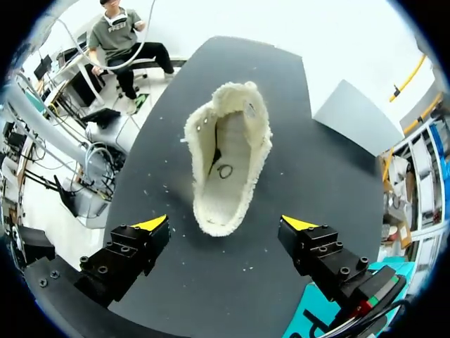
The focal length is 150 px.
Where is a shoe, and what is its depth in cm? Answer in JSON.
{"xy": [227, 132], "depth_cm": 25.8}
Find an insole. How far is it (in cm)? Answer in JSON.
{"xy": [221, 198], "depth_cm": 21.6}
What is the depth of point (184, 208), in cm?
21.9
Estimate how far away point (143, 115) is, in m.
1.16
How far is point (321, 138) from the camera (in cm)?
28.7
